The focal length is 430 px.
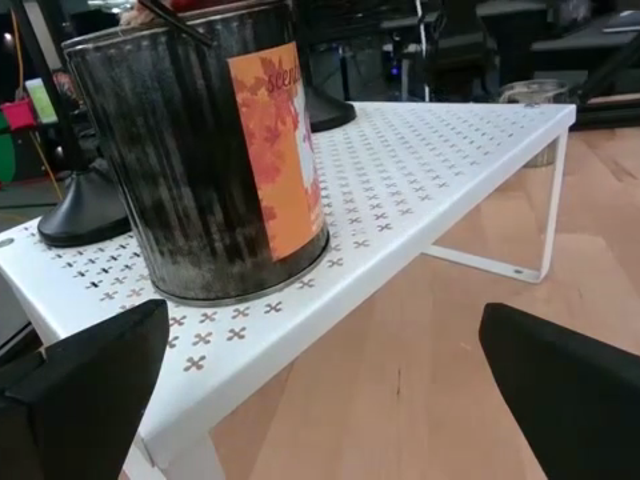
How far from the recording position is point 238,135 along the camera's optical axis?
125 millimetres

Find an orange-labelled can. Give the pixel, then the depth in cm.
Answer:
(219, 147), 12.4 cm

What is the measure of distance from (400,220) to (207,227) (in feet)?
0.284

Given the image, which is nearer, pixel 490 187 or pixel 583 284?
pixel 490 187

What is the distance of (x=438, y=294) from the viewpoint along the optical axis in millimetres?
375

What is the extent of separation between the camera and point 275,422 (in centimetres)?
27.5

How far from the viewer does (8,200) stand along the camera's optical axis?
2.024 m

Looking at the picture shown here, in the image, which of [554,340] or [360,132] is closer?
[554,340]

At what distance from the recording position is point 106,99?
121 millimetres

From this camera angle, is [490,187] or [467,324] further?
[467,324]

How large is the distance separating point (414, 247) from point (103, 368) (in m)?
0.132

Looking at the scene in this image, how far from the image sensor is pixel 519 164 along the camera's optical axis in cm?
24.7

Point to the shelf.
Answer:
(243, 351)

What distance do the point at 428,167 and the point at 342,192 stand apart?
52 mm

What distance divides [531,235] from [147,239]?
0.398m

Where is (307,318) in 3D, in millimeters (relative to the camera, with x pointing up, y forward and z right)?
(-25, 138, -4)

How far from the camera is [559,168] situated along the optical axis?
1.032 ft

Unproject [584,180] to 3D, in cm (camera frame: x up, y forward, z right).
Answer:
(7.0, 53.4, 31.0)

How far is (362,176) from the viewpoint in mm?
240
